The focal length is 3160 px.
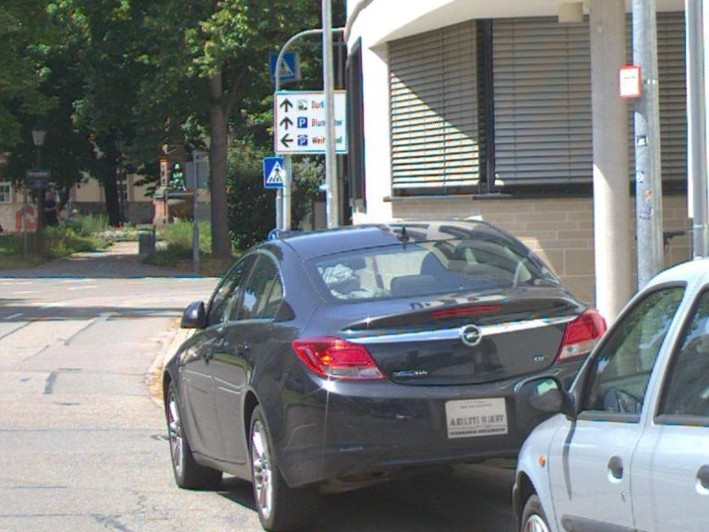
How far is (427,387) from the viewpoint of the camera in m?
15.0

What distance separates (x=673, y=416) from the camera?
33.1 feet

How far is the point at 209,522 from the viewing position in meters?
16.9

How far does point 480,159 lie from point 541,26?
1.99 metres

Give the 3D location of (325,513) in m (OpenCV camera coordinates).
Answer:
(-0.14, 1.21, 15.60)

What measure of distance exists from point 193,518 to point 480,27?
16.3 m

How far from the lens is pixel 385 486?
1525 cm

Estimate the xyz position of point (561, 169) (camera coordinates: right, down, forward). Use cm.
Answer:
(210, -97, 3196)

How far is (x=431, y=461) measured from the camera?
14981 mm

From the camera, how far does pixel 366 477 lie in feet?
49.5

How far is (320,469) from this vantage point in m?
14.9

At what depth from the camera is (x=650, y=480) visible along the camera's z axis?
33.6 ft

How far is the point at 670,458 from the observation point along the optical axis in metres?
10.2

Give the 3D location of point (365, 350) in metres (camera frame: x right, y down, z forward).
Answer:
(0.05, 0.40, 15.11)
